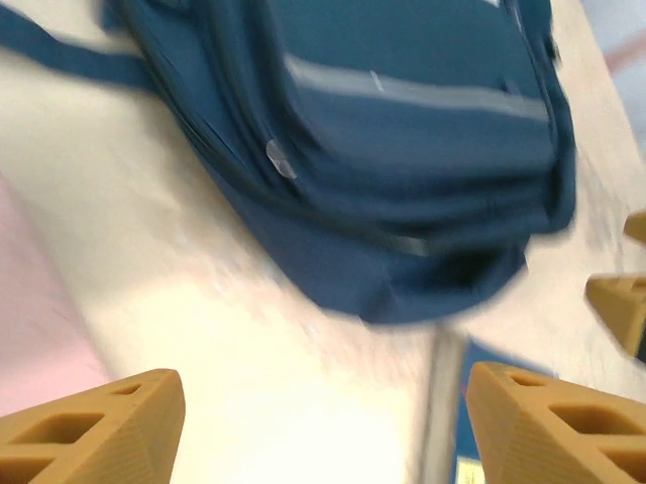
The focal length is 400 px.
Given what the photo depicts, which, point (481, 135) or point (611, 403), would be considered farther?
point (481, 135)

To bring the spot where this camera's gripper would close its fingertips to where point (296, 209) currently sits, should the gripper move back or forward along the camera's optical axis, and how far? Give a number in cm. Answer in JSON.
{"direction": "forward", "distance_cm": 10.3}

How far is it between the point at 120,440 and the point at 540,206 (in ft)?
0.920

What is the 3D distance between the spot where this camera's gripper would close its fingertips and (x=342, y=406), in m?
0.151

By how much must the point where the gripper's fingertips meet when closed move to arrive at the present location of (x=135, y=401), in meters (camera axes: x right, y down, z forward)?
(-0.037, -0.004, -0.018)

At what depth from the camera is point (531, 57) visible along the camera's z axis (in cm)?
31.6

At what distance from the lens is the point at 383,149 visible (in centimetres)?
21.2

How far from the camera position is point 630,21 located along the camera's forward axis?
0.540 meters

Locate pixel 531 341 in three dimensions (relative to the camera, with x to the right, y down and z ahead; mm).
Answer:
(173, 81, 321)

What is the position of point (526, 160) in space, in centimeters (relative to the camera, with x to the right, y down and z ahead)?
(14.3, -5.6, 27.2)

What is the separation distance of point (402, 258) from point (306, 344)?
7.5cm

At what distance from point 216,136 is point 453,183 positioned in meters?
0.140

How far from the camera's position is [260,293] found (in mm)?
227

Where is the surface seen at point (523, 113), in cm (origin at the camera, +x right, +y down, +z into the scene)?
(14.8, -9.3, 28.5)

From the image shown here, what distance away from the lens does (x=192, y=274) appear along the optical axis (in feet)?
0.698

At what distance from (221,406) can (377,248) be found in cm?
11.3

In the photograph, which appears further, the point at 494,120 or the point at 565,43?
the point at 565,43

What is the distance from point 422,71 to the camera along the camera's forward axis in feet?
0.802

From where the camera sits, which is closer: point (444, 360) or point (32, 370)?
point (32, 370)

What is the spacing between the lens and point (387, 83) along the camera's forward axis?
0.226 m

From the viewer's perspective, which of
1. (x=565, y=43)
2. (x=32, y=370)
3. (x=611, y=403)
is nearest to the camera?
(x=611, y=403)

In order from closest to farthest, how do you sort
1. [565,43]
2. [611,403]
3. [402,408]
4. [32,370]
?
[611,403]
[32,370]
[402,408]
[565,43]

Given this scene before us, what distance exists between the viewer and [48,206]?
7.46 inches

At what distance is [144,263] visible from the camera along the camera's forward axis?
0.204m

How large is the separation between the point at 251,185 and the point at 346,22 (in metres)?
0.112

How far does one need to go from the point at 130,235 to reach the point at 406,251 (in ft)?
0.471

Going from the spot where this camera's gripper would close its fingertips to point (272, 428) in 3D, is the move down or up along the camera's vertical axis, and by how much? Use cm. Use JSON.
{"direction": "down", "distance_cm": 6.4}
